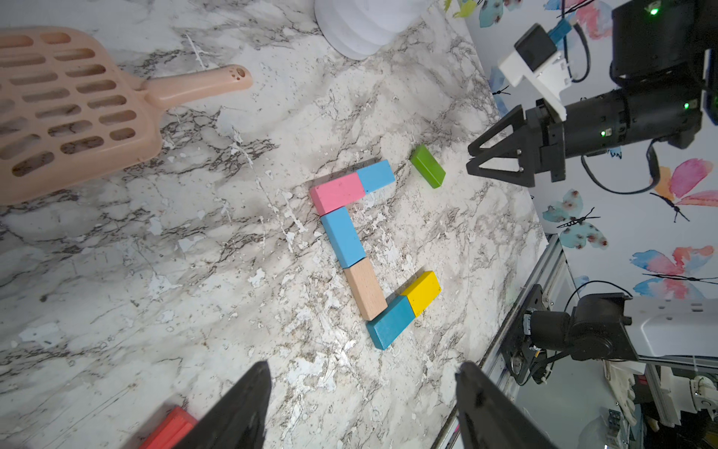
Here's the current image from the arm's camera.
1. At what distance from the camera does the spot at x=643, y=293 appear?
23.4in.
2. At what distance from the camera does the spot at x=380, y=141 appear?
13.8in.
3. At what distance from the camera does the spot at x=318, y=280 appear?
10.4in.
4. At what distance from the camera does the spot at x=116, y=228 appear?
7.2in.
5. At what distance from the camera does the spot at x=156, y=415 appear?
7.0in.
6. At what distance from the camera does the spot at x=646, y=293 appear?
23.3in.
